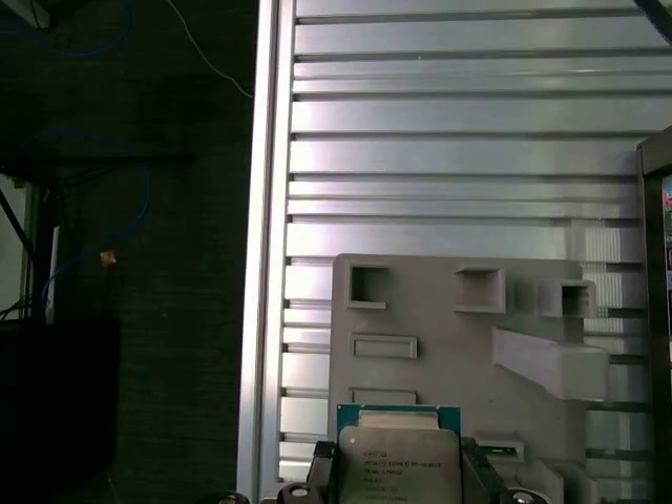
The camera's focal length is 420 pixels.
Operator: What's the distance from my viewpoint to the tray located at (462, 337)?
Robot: 35.6 cm
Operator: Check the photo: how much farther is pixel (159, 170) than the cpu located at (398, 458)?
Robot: 105.1 cm
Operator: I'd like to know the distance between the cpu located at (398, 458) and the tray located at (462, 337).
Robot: 24.5 cm
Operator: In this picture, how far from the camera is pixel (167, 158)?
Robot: 117.2 cm
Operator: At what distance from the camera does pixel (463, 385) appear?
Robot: 35.3 cm
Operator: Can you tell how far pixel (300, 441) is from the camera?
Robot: 36.6 cm
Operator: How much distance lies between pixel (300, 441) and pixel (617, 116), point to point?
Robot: 40.5 cm
